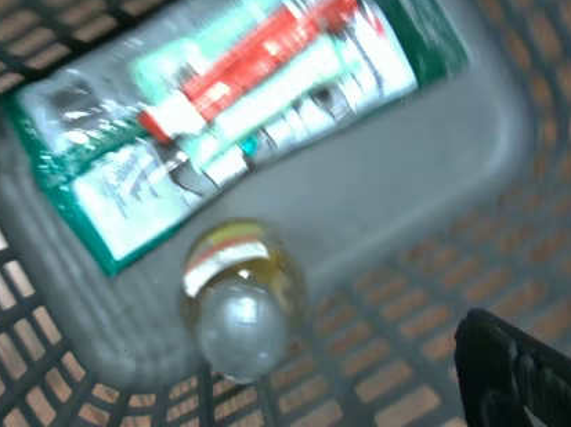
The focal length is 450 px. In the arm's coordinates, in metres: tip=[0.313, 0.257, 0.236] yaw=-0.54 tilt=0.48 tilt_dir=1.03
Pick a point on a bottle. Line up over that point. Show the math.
Bottle: pixel (244, 290)
Spot straight below the gripper: (221, 270)
Gap right in the image: about 0.008 m
Gap up in the image: about -0.003 m
Image right, in the arm's axes = (cos(yaw), sin(yaw)) = (cos(-0.54), sin(-0.54)) = (0.858, -0.514)
Image up, in the arm's axes = (-sin(yaw), cos(yaw)) = (0.514, 0.858)
Move = gap right * image right + gap up * image up = 0.008 * (0.858, -0.514) + (-0.003) * (0.514, 0.858) = (0.005, -0.007) m
Goal = tip + move = (0.313, 0.257) + (0.005, -0.007) = (0.318, 0.250) m
Length of the move = sqrt(0.005^2 + (-0.007)^2) = 0.009 m
Lined up before the move (within 0.02 m)? 0.009 < 0.02, so yes
